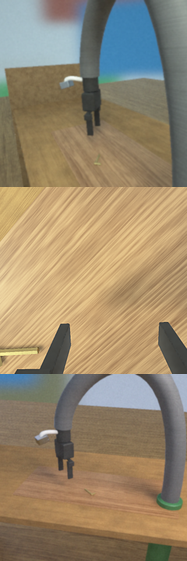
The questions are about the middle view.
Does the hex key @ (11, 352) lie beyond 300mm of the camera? nope
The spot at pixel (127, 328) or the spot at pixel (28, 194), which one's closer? the spot at pixel (28, 194)
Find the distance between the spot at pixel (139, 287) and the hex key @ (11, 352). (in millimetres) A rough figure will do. 149mm
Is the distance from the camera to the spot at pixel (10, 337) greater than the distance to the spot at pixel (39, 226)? yep
